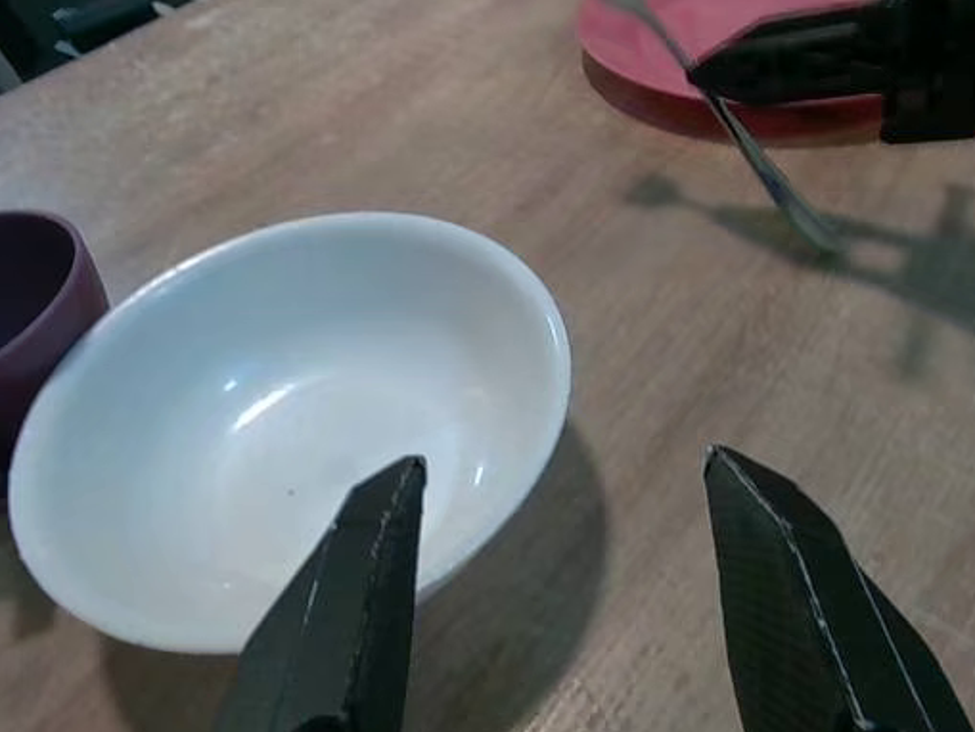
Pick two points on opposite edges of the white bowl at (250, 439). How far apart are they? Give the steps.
True size: about 15.4 cm
Edge pixels: (9, 512), (567, 345)
Size in the image = sqrt((567 - 9)^2 + (512 - 345)^2) = 582 px
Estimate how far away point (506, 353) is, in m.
0.241
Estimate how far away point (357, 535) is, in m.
0.083
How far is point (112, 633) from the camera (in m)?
0.177
